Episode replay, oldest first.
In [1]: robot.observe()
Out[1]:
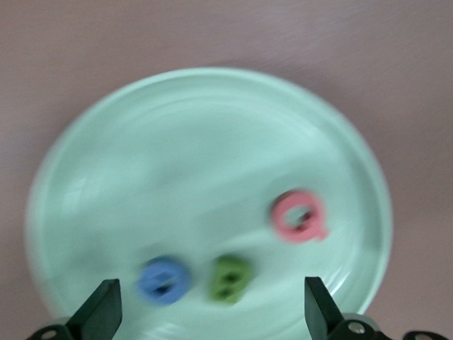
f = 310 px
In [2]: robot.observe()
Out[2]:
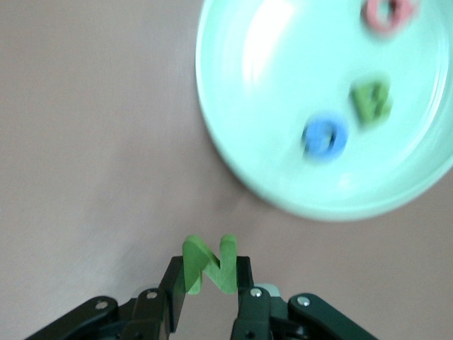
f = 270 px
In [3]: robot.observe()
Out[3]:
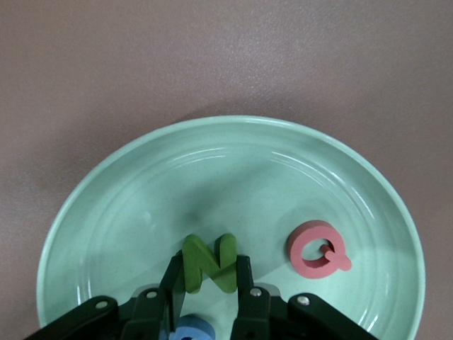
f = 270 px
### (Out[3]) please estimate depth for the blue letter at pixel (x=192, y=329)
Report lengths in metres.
Somewhere near 0.160 m.

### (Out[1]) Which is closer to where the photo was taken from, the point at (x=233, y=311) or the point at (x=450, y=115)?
The point at (x=450, y=115).

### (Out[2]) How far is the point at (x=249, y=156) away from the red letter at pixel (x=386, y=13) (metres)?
Estimated: 0.139 m.

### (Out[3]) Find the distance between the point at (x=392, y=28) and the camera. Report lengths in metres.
I'd estimate 0.136 m.

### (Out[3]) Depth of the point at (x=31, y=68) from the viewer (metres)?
That's 0.135 m.

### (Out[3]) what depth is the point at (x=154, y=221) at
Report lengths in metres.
Maybe 0.151 m.

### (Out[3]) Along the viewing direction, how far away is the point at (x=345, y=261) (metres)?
About 0.154 m from the camera.

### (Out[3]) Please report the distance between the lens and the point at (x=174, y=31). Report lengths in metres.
It's about 0.134 m away.

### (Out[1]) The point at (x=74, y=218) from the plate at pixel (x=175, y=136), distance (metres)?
My estimate is 0.078 m.

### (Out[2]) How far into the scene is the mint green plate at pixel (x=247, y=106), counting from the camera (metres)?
Depth: 0.195 m.

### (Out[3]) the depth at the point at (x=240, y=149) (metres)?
Around 0.141 m.

